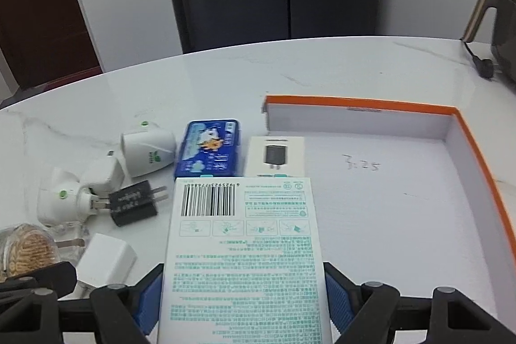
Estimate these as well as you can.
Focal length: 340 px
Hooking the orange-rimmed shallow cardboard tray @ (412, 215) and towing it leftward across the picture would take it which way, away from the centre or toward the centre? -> toward the centre
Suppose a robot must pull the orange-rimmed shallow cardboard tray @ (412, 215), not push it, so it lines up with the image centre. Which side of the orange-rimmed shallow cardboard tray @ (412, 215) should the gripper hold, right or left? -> left
